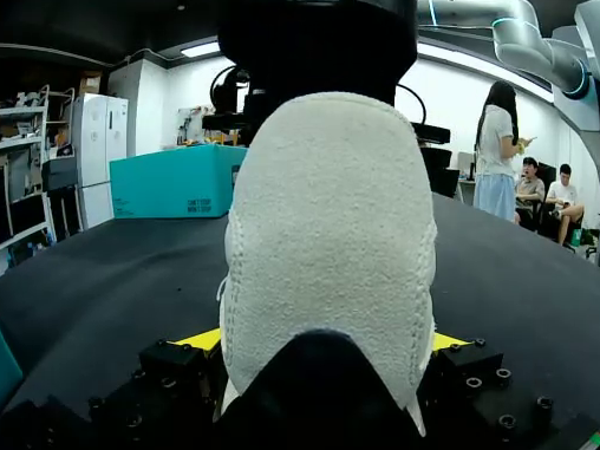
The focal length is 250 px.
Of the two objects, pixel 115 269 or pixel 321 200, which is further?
pixel 115 269

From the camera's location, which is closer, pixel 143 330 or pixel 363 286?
pixel 363 286

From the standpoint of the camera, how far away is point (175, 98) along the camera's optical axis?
3132 mm

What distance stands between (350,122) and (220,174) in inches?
17.22

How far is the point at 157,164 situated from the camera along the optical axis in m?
0.440

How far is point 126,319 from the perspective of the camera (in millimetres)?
150

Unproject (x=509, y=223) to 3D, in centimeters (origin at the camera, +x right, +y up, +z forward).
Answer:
(47.6, 0.8, 42.3)

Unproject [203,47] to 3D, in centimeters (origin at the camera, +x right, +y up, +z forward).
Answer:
(-132.8, 233.6, 250.9)

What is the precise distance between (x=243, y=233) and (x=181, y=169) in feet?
1.457

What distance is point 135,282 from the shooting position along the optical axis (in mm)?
207

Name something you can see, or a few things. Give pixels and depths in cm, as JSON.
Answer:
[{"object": "shoe", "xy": [331, 241], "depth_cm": 6.3}]

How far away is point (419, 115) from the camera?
2.810 m

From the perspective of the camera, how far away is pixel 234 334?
6.6cm

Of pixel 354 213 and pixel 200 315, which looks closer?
pixel 354 213

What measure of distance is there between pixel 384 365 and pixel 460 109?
3886 millimetres

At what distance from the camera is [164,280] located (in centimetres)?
21.7

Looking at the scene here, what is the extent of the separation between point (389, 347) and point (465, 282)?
195 millimetres

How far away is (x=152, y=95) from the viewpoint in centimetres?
285.1
